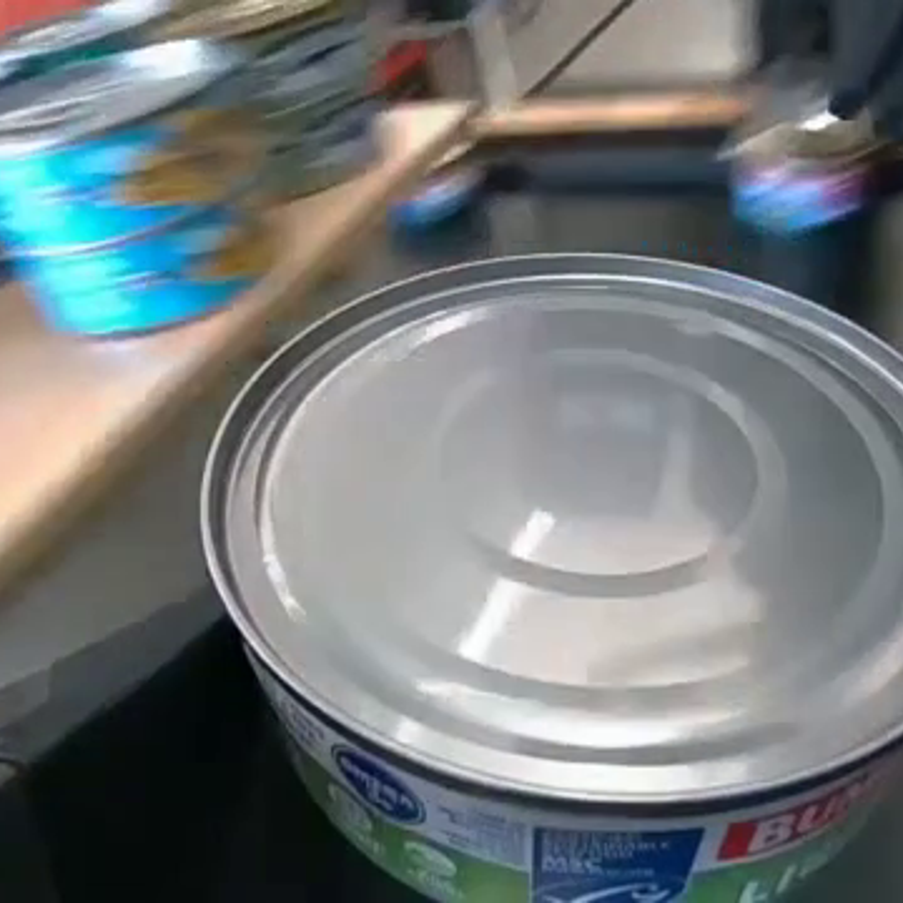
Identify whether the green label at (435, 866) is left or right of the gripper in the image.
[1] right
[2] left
2
